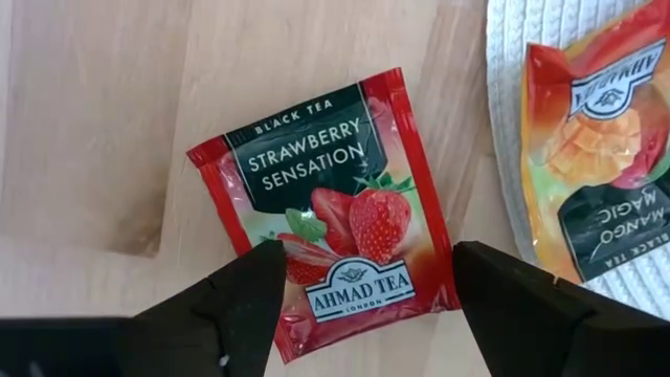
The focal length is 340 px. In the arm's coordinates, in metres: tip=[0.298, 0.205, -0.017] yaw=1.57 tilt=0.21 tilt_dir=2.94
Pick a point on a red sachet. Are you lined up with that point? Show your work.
Red sachet: at (330, 209)
Where the gripper would land: (369, 246)
Gap right in the image ≈ -0.013 m
Gap up in the image ≈ 0.017 m
Image right, in the arm's axes = (cos(yaw), sin(yaw)) = (cos(1.57), sin(1.57)) = (0.001, 1.000)
Image up, in the arm's axes = (-sin(yaw), cos(yaw)) = (-1.000, 0.001)
Move = gap right × image right + gap up × image up = -0.013 × (0.001, 1.000) + 0.017 × (-1.000, 0.001) = (-0.017, -0.013) m
Target = tip + move = (0.298, 0.205) + (-0.017, -0.013) = (0.281, 0.192) m
Length of the move = √((-0.017)² + (-0.013)²) = 0.021 m
Lined up (within 0.02 m)? 0.021 ≥ 0.02, so no
